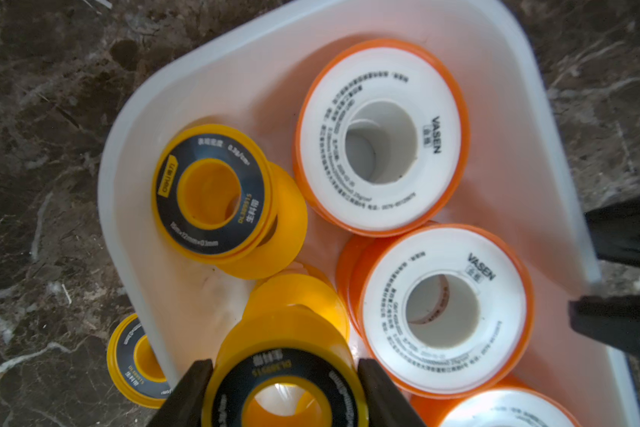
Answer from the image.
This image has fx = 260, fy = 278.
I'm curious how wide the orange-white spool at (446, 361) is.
7.5 cm
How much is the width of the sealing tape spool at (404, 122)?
7.2 cm
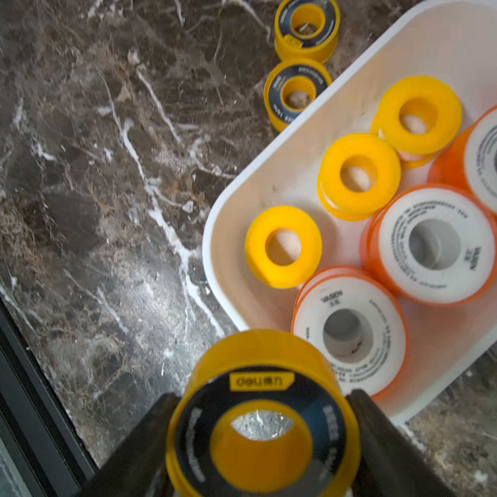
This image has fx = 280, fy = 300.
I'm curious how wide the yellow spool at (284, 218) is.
5.7 cm
